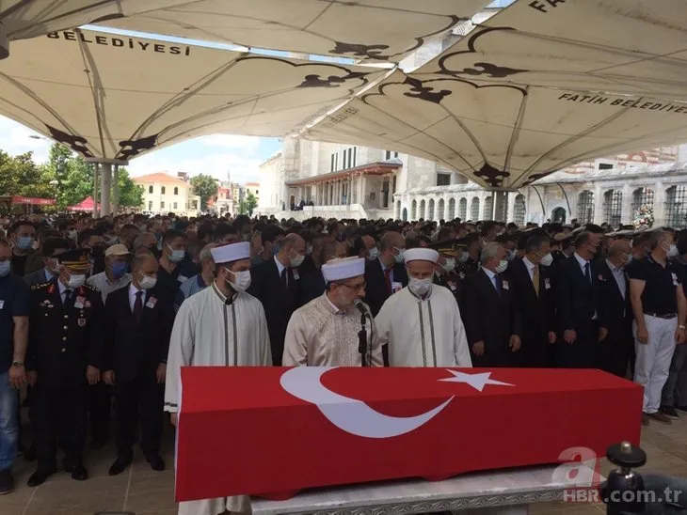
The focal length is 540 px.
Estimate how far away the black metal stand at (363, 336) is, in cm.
324.2
